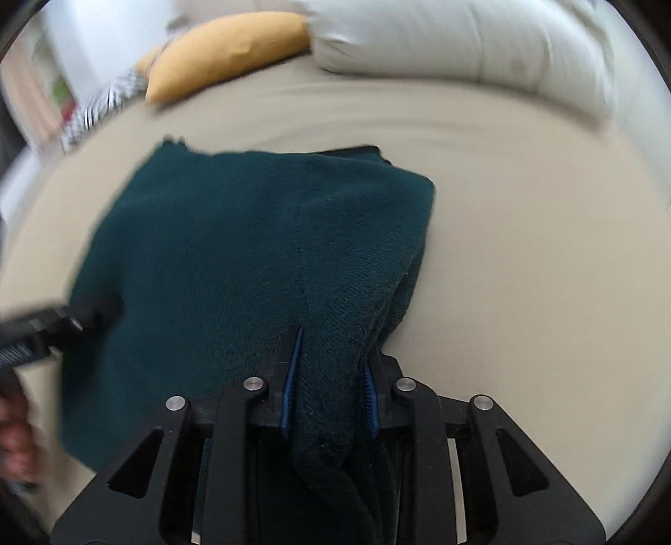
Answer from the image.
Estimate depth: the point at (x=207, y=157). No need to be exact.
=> 20 cm
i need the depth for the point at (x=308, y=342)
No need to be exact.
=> 11 cm
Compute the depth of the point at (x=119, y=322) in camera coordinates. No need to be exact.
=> 15 cm
